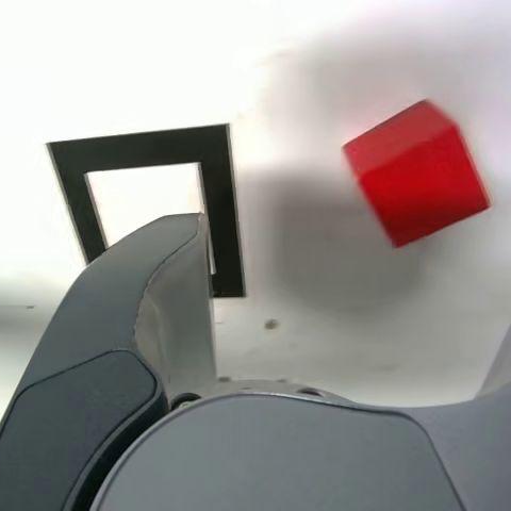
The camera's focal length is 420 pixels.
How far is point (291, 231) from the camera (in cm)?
22.7
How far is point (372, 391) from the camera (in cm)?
28.5
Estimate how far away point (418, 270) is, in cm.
22.9
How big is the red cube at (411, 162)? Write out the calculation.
True size ≈ 5.4 cm
Edges: (391, 118), (441, 228)
Size in the image = √((441 − 391)² + (228 − 118)²) = 121 px
